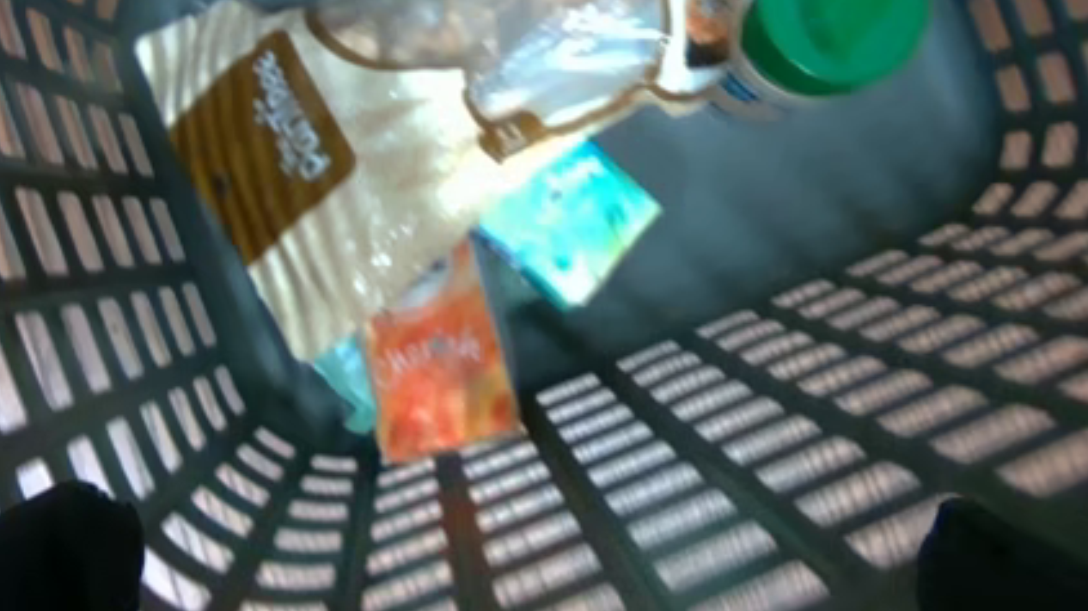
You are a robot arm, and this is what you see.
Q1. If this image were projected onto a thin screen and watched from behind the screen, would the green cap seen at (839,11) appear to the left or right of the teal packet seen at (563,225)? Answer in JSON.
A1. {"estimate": "left"}

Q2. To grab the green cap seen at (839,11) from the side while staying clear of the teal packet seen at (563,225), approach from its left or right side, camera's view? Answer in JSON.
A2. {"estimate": "right"}

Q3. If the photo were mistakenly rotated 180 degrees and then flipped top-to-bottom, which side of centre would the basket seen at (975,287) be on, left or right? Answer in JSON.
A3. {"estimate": "left"}

